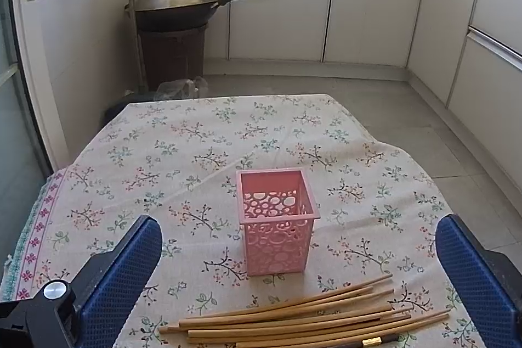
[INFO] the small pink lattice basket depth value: 39 cm
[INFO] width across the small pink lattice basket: 8 cm
